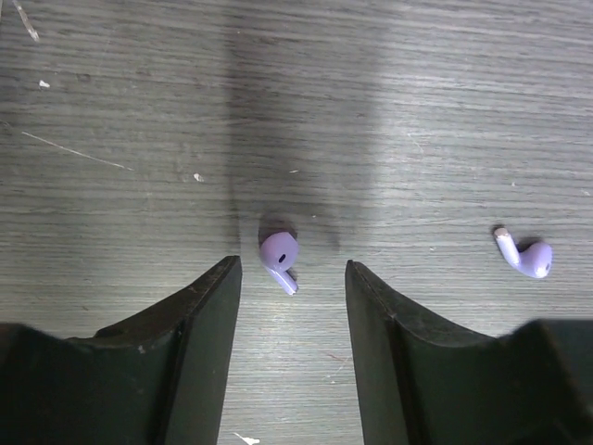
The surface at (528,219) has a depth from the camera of 16.1 cm.
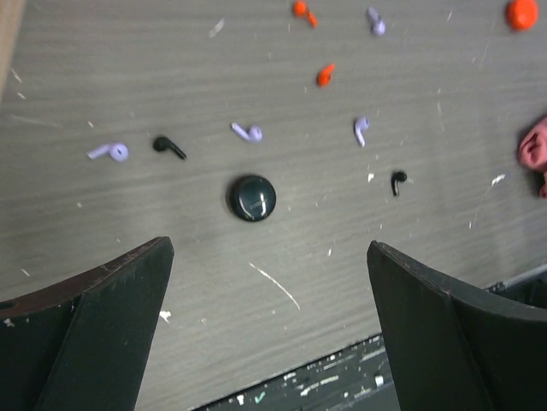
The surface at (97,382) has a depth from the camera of 8.6 cm.
